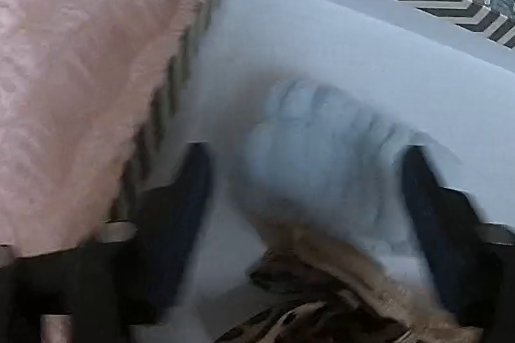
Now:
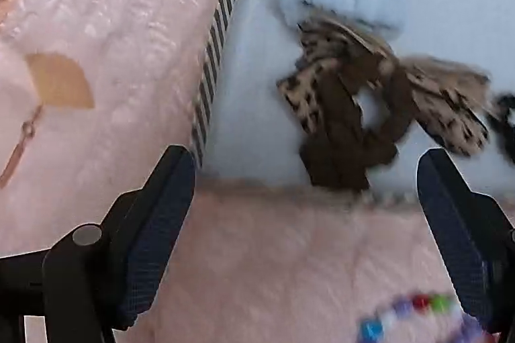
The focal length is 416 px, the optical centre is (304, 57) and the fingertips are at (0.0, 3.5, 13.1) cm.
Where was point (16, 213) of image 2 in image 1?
out of view
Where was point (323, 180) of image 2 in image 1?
out of view
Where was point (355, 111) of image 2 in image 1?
out of view
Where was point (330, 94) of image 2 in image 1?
out of view
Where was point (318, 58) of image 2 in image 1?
[291, 304]
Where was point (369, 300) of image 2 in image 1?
out of view
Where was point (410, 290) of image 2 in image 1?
out of view
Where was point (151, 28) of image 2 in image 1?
[15, 134]
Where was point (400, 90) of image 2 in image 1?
out of view
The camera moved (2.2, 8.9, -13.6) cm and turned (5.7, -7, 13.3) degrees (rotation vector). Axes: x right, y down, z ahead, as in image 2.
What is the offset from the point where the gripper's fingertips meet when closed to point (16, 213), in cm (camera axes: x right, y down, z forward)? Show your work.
Same point in image 1: out of view, so can't triangulate
Depth ≈ 18.6 cm
Right of the camera ≈ -16.8 cm
Down from the camera ≈ 9.1 cm
From the fingertips = (right, down, depth) - fingertips = (-16.8, 9.1, 18.6) - (0.0, 3.5, 13.1) = (-16.8, 5.6, 5.5) cm
Would the fingertips close on that exact spot? no
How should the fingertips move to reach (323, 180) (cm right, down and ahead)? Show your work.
Same point in image 1: out of view, so can't triangulate
Depth ≈ 20.8 cm
Right of the camera ≈ 1.0 cm
Down from the camera ≈ 6.4 cm
From the fingertips = (right, down, depth) - fingertips = (1.0, 6.4, 20.8) - (0.0, 3.5, 13.1) = (1.0, 2.9, 7.7) cm
Would the fingertips close on that exact spot? no
